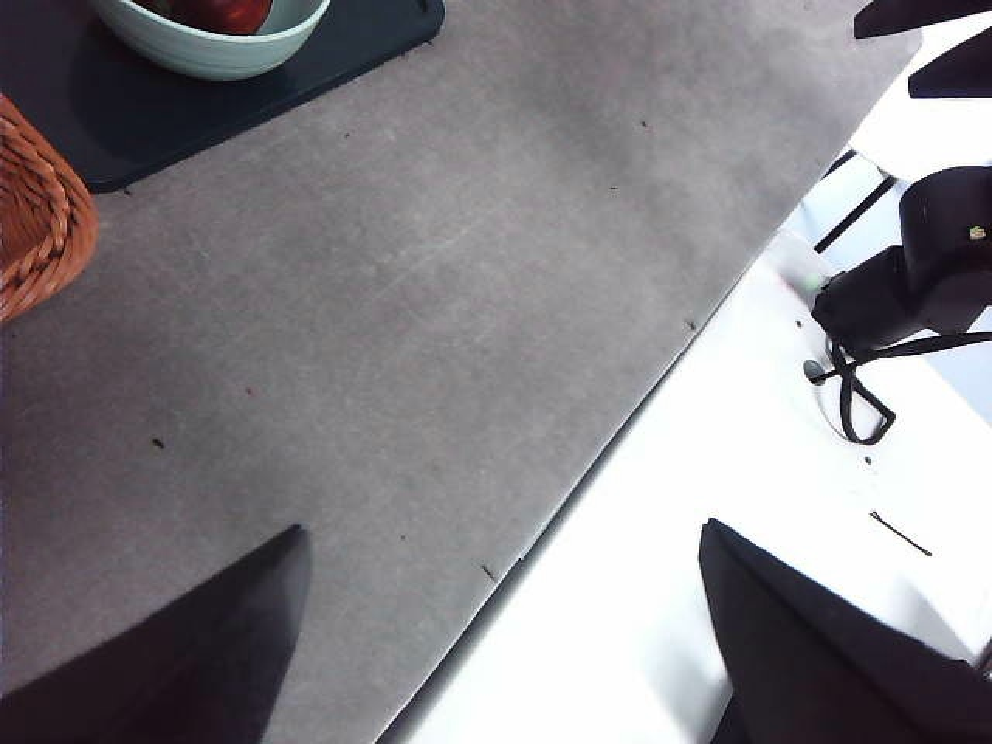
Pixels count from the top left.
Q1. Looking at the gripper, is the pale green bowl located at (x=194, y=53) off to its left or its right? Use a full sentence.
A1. In the photo, the pale green bowl located at (x=194, y=53) is found to the left of the gripper.

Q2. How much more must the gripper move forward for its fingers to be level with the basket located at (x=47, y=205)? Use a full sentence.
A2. The remaining forward travel before the fingers are even with the basket located at (x=47, y=205) is 15.2 centimetres.

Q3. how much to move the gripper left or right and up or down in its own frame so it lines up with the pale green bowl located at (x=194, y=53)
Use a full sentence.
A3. The sideways and vertical offset from the gripper's axis to the pale green bowl located at (x=194, y=53) is 14.3 centimetres left and 9.5 centimetres up.

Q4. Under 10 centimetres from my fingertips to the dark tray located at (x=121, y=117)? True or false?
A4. False

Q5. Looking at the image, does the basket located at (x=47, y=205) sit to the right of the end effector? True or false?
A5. False

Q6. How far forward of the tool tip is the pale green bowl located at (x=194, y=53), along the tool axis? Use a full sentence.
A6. Only counting the approach direction, the pale green bowl located at (x=194, y=53) is forward of the fingertip plane by 24.6 centimetres.

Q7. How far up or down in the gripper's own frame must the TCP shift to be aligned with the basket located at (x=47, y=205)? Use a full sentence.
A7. The up/down offset of the basket located at (x=47, y=205) from the tool axis, in the tool frame, is 3.9 centimetres up.

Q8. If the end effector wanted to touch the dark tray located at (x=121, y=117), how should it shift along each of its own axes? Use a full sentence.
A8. The TCP reaches the dark tray located at (x=121, y=117) after a tool-frame translation of 18.4 centimetres left, 6.7 centimetres up and 25.2 centimetres forward.

